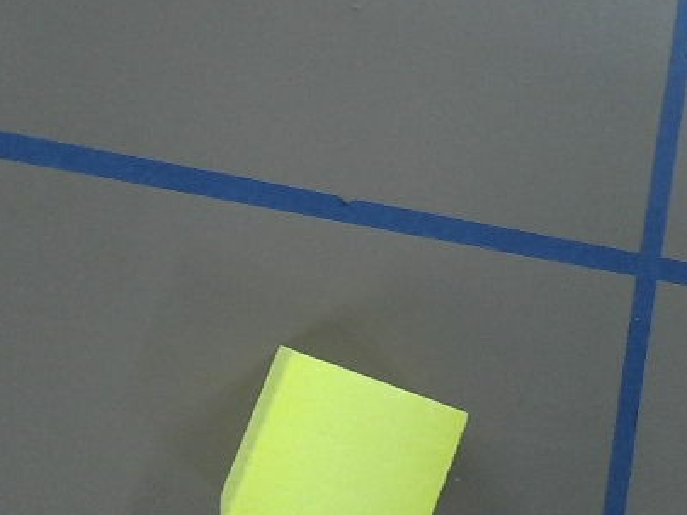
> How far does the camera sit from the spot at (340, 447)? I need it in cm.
24.7
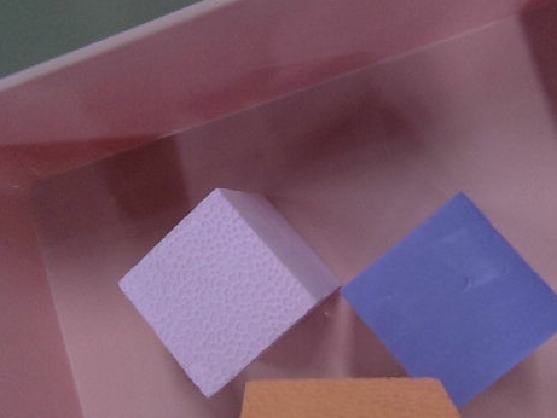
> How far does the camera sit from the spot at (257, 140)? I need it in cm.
29.1
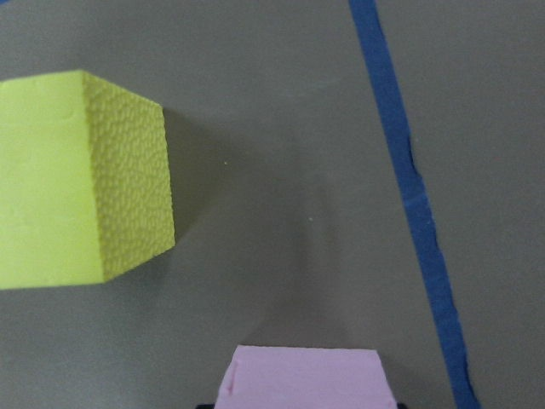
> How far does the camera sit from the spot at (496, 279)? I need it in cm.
16.1
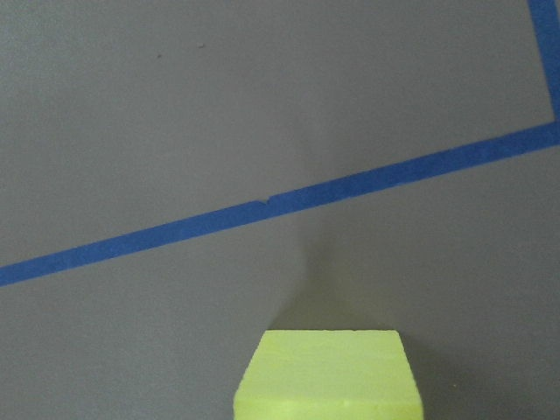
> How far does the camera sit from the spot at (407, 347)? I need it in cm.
18.5
